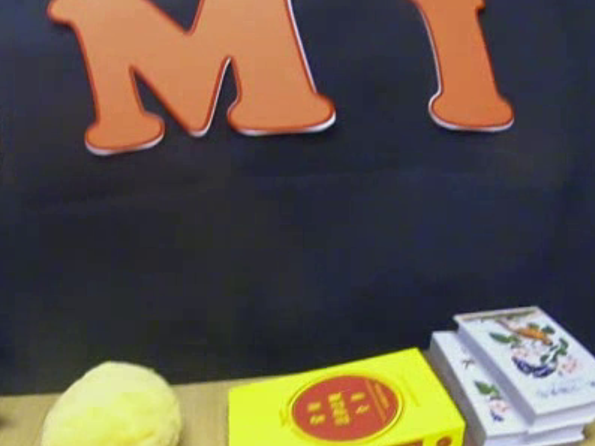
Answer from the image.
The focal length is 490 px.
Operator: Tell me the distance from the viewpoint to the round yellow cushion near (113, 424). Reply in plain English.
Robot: Close to 0.432m.
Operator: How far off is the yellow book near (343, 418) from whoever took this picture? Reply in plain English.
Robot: Depth: 0.515m.
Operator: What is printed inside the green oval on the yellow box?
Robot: The oval is red, not green.
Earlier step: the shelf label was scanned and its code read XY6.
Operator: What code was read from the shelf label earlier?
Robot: XY6
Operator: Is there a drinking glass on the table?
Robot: No, there is no drinking glass in view.
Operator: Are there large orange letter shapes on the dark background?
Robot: Yes, there are large orange letter shapes on it.
